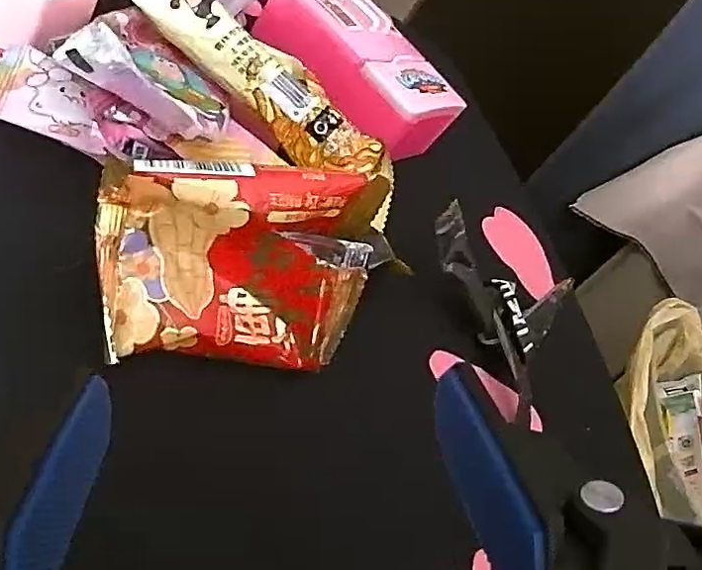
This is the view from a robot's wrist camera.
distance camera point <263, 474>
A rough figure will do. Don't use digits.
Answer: eighteen centimetres
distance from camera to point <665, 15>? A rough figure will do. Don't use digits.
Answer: forty-seven centimetres
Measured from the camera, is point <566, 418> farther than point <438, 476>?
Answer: yep
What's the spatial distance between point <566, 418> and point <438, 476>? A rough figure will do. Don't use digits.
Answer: eleven centimetres
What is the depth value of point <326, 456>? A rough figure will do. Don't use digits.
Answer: twenty centimetres
